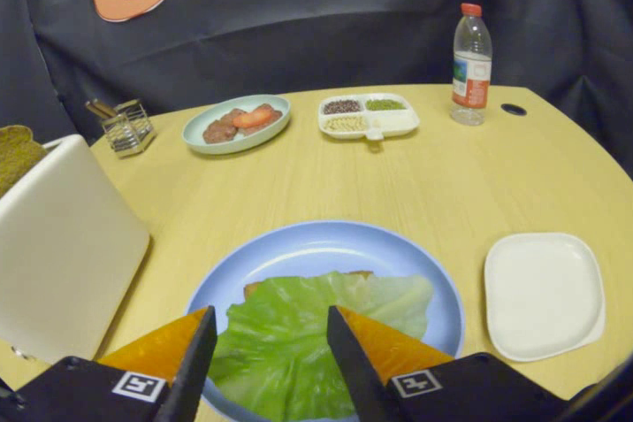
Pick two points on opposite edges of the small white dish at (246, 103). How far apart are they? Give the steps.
Physical size ≈ 20.7 cm
Opposite edges: (184, 140), (290, 108)
Size in pixels = √((290 - 184)² + (140 - 108)²) = 111 px
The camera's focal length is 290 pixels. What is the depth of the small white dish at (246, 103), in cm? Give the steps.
Distance from the camera = focal length · physical size / size in pixels = 290 · 20.7 / 111 = 54.1 cm
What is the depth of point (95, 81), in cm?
74.9
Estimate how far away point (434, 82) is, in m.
0.657
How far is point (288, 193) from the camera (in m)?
0.336
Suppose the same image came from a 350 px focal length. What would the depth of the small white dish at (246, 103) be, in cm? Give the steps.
Distance from the camera = focal length · physical size / size in pixels = 350 · 20.7 / 111 = 65.3 cm
